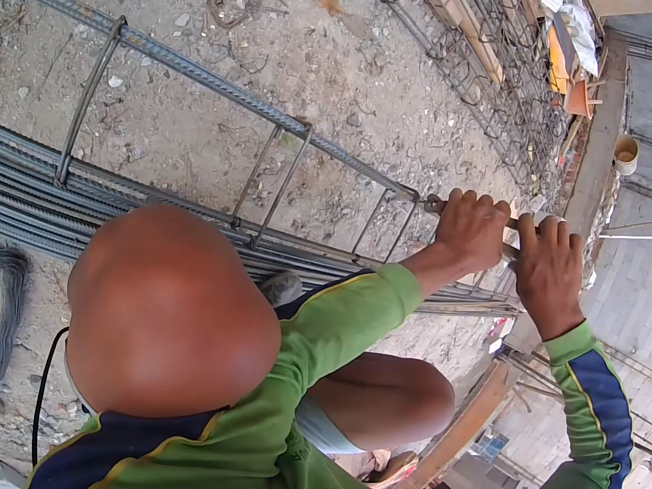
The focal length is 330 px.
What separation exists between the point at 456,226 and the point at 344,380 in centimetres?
27.3

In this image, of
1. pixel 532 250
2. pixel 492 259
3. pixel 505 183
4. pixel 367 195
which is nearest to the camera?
pixel 532 250

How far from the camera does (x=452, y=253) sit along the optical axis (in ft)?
1.23

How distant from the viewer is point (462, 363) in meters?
1.84

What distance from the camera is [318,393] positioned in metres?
0.46

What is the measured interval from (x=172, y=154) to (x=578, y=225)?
2.50 m

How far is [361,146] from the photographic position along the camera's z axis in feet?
2.41

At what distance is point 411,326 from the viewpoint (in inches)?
45.93

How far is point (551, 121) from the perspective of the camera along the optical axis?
1274mm

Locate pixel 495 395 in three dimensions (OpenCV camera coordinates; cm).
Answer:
(124.8, 120.4, 206.1)

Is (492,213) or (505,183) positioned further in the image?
(505,183)

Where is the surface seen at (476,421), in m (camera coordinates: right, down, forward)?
(1.142, 1.452, 2.109)

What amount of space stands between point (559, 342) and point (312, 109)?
58.7cm

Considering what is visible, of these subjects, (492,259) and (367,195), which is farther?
(367,195)

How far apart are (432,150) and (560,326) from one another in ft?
2.39

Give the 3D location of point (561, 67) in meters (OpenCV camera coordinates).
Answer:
(1.137, -0.785, 1.080)

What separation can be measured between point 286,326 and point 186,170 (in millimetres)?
361

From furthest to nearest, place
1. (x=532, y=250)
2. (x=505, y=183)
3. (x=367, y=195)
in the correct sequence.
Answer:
(x=505, y=183) > (x=367, y=195) > (x=532, y=250)

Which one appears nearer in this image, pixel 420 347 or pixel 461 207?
pixel 461 207

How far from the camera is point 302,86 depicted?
1.914 ft

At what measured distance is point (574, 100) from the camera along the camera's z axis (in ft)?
4.27

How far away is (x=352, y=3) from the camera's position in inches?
22.04

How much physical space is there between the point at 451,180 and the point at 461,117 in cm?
21.3
